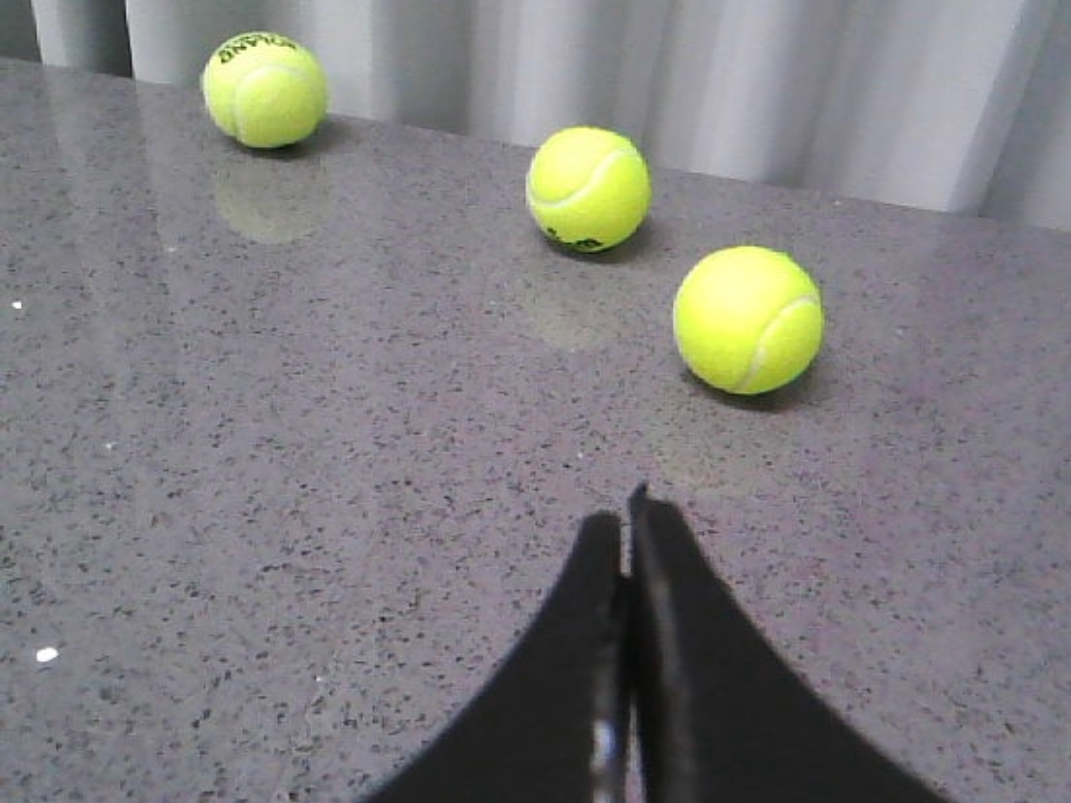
width of the tennis ball at (x=264, y=86), in metres?
~0.065 meters

How much distance separates the camera from the tennis ball at (x=264, y=86), in metres?
~0.540 meters

